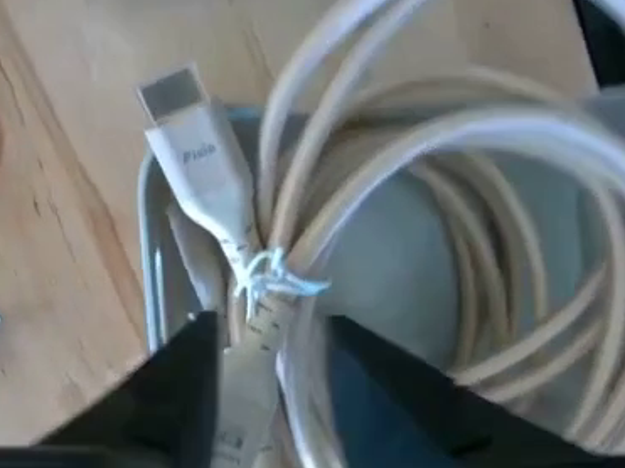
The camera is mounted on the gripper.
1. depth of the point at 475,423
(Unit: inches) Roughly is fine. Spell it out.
three inches
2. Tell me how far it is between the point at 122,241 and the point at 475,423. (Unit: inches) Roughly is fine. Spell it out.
seven inches
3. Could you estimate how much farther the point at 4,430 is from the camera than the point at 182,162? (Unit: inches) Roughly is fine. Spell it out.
three inches
